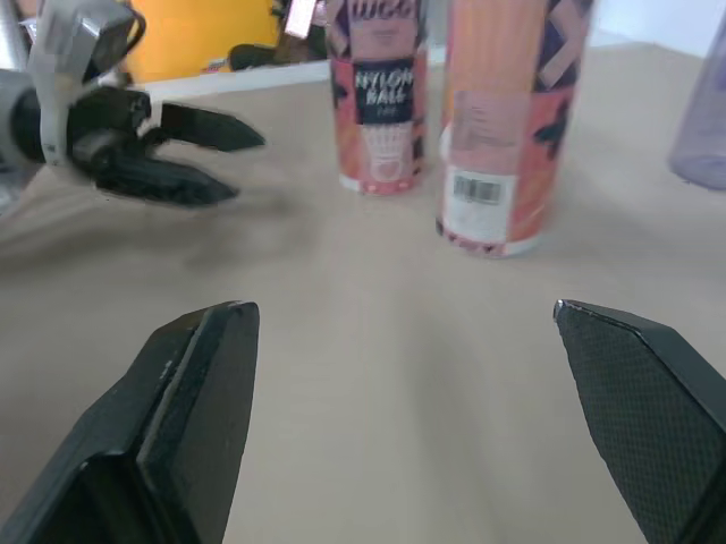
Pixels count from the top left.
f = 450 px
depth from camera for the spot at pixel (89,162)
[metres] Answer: Somewhere near 0.255 metres.
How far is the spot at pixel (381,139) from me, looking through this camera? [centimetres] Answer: Estimated at 30.8 centimetres.
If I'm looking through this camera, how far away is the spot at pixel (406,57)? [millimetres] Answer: 279 millimetres, roughly.
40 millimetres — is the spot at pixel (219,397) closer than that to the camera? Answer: No
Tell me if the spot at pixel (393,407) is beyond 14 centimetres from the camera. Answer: Yes
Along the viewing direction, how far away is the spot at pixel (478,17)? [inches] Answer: I'd estimate 7.8 inches.
